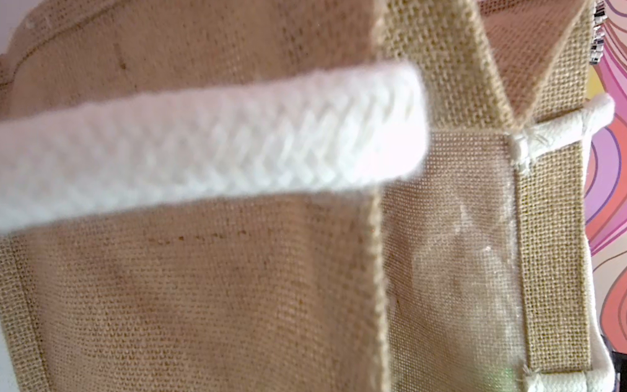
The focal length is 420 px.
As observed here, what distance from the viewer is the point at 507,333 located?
0.706 ft

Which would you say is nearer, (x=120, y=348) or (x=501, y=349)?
(x=120, y=348)

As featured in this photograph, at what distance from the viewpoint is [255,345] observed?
0.114m

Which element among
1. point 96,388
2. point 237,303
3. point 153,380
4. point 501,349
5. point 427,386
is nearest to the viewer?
point 237,303

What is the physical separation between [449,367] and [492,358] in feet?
0.090

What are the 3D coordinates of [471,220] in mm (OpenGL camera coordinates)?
(88, -13, -222)

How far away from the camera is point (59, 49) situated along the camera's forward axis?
0.526 ft

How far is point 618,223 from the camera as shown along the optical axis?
0.665 m

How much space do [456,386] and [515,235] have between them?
0.092 meters

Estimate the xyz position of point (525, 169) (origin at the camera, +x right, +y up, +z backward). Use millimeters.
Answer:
(107, 12, -200)

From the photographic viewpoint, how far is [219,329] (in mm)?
125

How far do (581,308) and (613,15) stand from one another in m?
0.657

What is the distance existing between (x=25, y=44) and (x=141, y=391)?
0.447 feet

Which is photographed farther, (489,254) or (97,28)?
(489,254)

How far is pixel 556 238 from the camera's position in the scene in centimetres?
20.1

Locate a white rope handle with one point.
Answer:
[145, 156]

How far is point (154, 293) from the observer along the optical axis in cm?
14.5

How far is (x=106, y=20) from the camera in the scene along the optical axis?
0.436 ft
